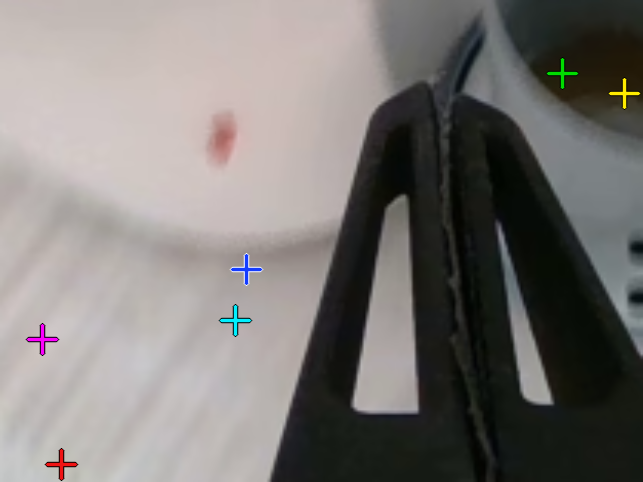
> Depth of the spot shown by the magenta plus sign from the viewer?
Roughly 371 millimetres.
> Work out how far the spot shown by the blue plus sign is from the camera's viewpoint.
Roughly 361 millimetres.
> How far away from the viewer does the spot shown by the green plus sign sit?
Roughly 292 millimetres.
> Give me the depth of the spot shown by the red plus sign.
Roughly 359 millimetres.
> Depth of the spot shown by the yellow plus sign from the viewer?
Roughly 290 millimetres.
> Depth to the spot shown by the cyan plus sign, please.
Roughly 358 millimetres.
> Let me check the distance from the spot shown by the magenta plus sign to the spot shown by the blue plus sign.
Roughly 83 millimetres.
